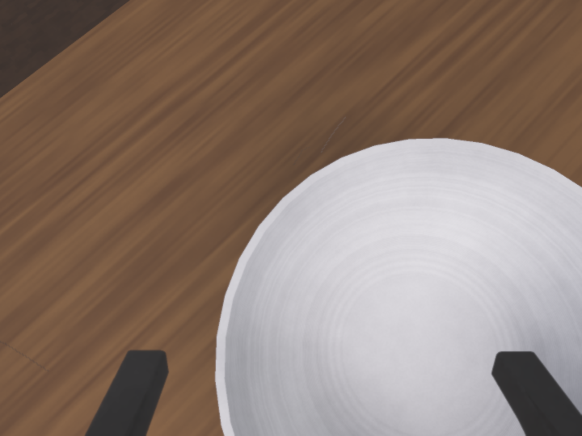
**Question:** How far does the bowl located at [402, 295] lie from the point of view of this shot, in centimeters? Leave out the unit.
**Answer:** 18.3

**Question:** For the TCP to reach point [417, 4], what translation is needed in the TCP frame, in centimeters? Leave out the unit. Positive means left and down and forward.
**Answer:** (-6.1, -8.8, 18.2)

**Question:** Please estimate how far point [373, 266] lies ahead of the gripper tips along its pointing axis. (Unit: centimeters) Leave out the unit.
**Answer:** 8.2

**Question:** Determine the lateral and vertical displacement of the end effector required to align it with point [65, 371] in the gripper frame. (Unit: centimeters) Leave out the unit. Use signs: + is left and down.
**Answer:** (10.8, 6.0)

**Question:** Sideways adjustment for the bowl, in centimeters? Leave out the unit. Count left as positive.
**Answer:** -3.9

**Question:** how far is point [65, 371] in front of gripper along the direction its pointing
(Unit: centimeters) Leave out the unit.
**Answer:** 5.9

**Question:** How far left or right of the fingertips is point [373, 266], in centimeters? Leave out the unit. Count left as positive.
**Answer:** -2.7

